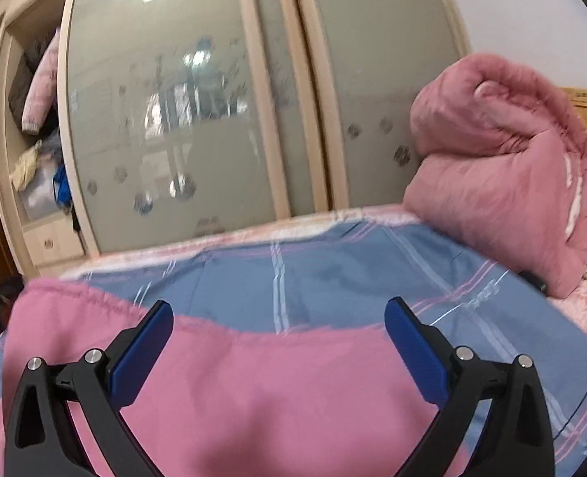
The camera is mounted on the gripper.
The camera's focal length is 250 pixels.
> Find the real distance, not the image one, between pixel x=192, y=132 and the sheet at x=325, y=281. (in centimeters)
63.0 cm.
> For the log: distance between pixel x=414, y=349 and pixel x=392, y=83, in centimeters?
101.0 cm.
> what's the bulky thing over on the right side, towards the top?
a bunched-up pink blanket or quilt
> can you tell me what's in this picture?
two black gripper fingers with blue pads reach over a bed with pink and blue bedding, with grey panels and pale wood strips behind it.
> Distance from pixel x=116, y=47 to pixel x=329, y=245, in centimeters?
100.6 cm.
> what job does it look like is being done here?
it looks like a bed is being made or its bedding is being tidied.
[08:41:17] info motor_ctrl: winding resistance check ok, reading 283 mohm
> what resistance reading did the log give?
the log gave a reading of 283 mohm.
